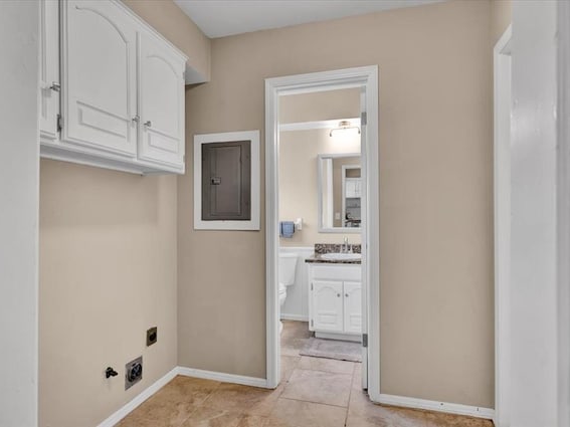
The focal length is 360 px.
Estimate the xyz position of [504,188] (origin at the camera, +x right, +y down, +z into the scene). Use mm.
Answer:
(1196, -137, 1969)

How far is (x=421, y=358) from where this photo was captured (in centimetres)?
220

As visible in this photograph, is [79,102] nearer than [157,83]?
Yes

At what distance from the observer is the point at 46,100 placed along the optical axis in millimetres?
1297

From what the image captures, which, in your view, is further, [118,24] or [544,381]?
[118,24]

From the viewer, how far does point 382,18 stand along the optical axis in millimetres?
2278

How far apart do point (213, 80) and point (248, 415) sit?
2.23 metres

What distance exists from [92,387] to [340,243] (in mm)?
2625

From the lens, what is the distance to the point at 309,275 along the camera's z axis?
3.41m

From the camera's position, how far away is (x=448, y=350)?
2161 millimetres

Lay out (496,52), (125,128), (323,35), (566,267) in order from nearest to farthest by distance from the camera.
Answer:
1. (566,267)
2. (125,128)
3. (496,52)
4. (323,35)

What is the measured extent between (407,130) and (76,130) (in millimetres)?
1807

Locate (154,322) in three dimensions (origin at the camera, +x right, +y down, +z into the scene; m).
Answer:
(-0.87, 0.72, 2.34)

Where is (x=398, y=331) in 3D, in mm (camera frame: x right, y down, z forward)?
(707, 733, 2233)

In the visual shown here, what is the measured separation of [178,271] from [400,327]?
158 centimetres

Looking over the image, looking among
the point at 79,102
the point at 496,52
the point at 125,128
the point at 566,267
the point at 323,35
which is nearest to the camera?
the point at 566,267

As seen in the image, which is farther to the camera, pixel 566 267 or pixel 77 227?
pixel 77 227

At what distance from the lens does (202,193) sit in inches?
102

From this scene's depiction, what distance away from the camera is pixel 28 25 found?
0.55m

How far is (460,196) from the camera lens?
7.08 feet

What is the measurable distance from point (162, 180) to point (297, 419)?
1731 mm

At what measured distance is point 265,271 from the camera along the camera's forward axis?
96.2 inches

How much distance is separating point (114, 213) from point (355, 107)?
2.69 m
